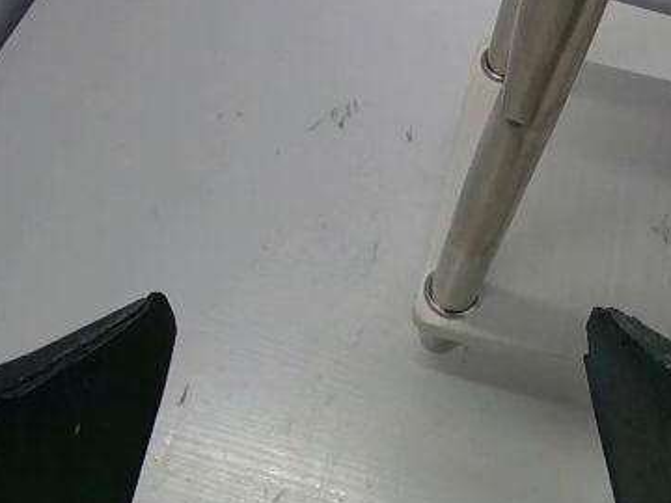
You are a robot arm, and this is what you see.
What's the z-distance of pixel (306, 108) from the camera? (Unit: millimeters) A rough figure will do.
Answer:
508 mm
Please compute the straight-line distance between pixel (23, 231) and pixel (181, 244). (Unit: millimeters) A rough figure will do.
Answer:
99 mm
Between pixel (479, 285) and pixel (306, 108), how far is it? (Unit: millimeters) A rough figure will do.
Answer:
213 mm
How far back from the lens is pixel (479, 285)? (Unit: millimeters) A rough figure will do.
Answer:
354 mm
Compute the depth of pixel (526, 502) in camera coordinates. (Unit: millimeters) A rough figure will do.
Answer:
398 mm
